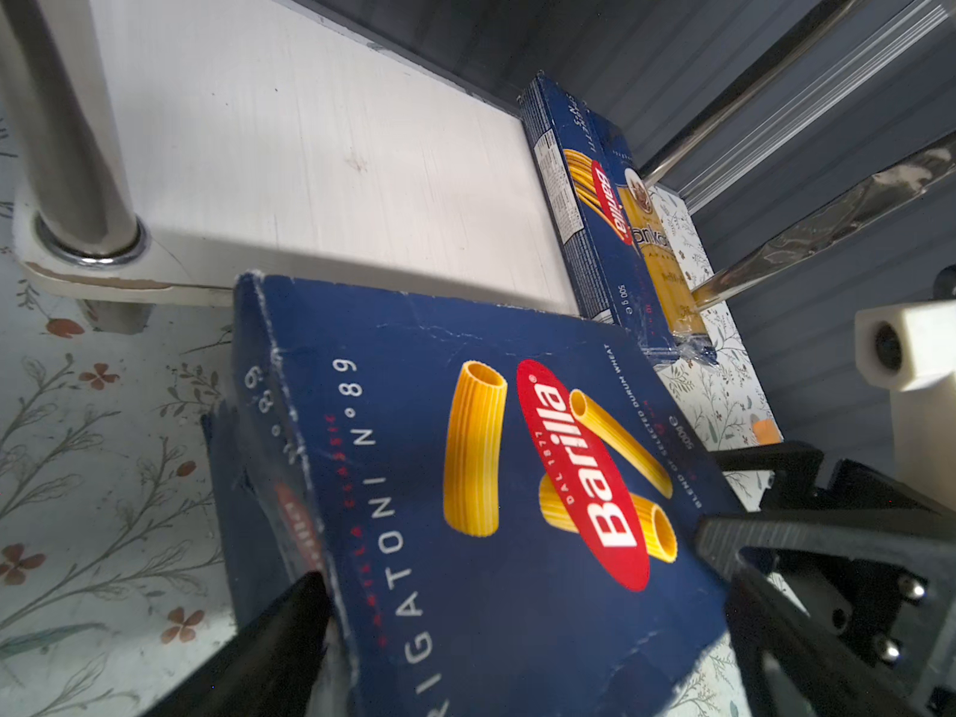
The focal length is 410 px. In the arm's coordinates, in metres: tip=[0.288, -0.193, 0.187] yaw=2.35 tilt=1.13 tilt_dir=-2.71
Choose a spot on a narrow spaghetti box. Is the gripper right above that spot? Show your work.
Narrow spaghetti box: at (610, 279)
Where the gripper would land: (498, 599)
Gap right in the picture ≈ 0.131 m
Gap up in the picture ≈ 0.209 m
Picture right, in the arm's axes = (cos(yaw), sin(yaw)) = (cos(2.35), sin(2.35)) = (-0.703, 0.711)
Picture up, in the arm's axes = (-sin(yaw), cos(yaw)) = (-0.711, -0.703)
Move = gap right × picture right + gap up × picture up = 0.131 × (-0.703, 0.711) + 0.209 × (-0.711, -0.703) = (-0.241, -0.054) m
Goal = tip + move = (0.288, -0.193) + (-0.241, -0.054) = (0.047, -0.247) m
Distance to move = √((-0.241)² + (-0.054)²) = 0.247 m
Lined up (within 0.02 m)? 0.247 ≥ 0.02, so no
